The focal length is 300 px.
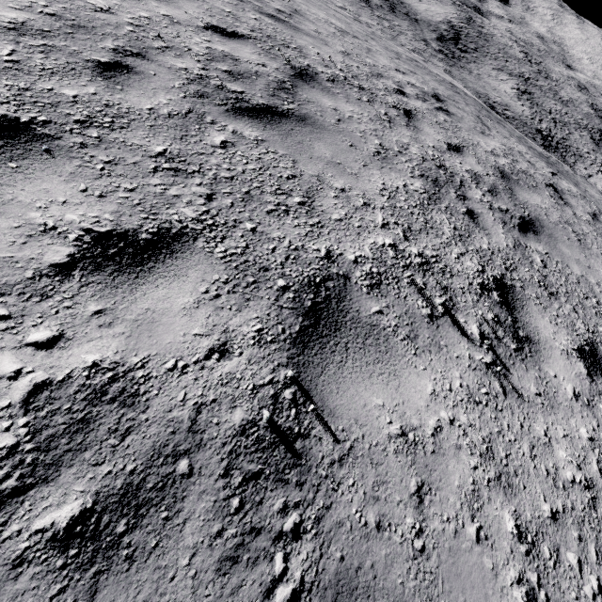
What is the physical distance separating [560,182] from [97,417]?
10.4m

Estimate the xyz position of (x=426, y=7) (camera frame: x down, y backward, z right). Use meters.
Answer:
(-66.22, -67.81, 28.29)

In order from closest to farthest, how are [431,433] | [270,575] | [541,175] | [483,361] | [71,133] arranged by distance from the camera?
[270,575], [431,433], [71,133], [483,361], [541,175]

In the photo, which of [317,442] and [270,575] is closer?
[270,575]

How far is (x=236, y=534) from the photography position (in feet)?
3.74

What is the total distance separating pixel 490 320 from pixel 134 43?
4238mm

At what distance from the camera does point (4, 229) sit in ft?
4.72

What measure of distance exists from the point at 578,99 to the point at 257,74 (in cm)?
11136

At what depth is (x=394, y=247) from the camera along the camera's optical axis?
272 centimetres

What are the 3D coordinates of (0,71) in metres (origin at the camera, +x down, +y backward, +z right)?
(-1.55, -2.02, -2.02)

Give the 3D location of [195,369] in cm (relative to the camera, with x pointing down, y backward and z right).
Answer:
(32, -142, -50)

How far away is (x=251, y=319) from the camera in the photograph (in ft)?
5.57

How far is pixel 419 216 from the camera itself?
129 inches

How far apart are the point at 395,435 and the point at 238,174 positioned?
2166 millimetres

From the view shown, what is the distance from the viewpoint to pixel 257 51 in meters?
4.15

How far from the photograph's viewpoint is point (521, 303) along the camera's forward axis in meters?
3.06

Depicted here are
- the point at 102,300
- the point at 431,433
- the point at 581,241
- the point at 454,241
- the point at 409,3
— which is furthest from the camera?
the point at 409,3

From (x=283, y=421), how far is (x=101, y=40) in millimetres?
3618

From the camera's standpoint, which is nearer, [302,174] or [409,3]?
[302,174]

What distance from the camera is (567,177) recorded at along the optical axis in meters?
13.6

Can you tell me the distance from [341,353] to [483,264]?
2331mm

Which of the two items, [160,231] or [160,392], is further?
[160,231]

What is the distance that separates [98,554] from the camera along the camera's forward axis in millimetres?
977
